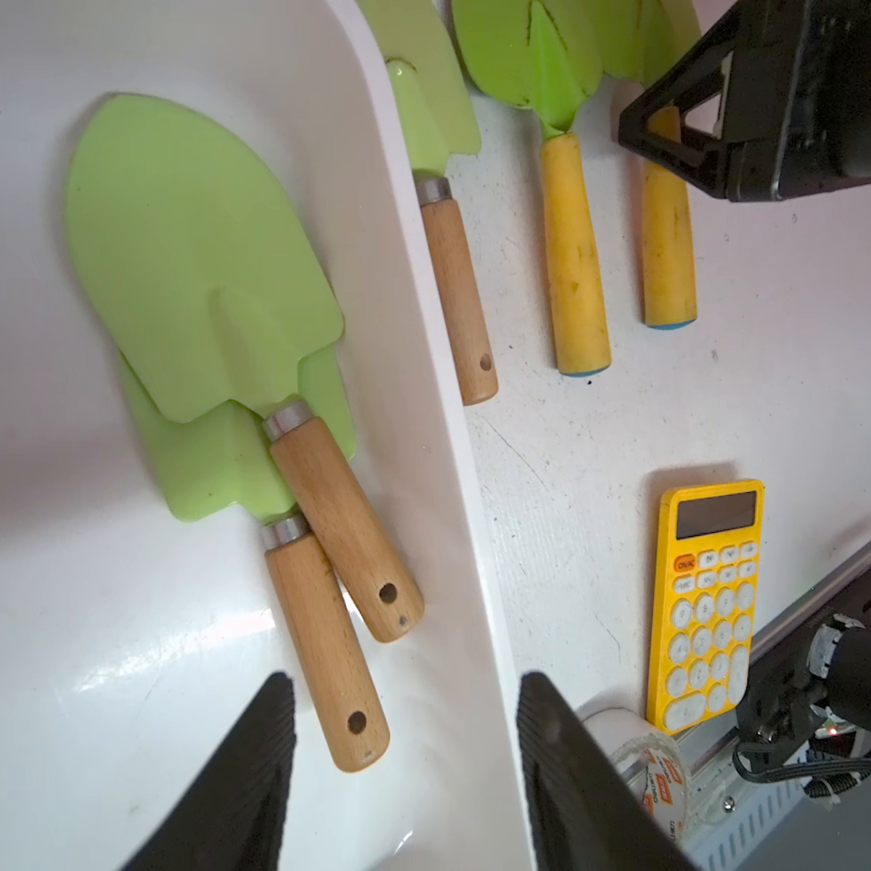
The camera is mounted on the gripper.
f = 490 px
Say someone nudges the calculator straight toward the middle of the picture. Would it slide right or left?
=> Left
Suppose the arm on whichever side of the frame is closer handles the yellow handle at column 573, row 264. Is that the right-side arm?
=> Yes
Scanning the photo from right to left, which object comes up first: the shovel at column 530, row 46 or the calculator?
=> The calculator
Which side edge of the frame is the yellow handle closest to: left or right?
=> Right
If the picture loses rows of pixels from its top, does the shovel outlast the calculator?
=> No
